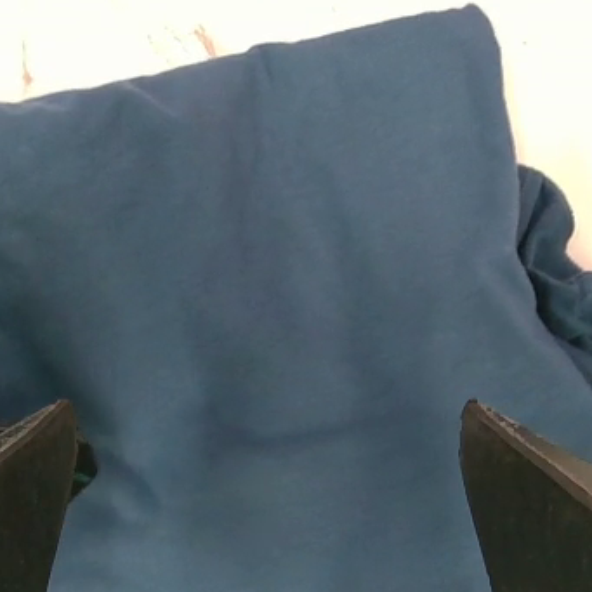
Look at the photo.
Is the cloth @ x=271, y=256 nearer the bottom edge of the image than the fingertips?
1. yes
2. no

2

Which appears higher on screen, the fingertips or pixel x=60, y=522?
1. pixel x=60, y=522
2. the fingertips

2

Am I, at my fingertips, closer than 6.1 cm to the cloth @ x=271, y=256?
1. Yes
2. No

2

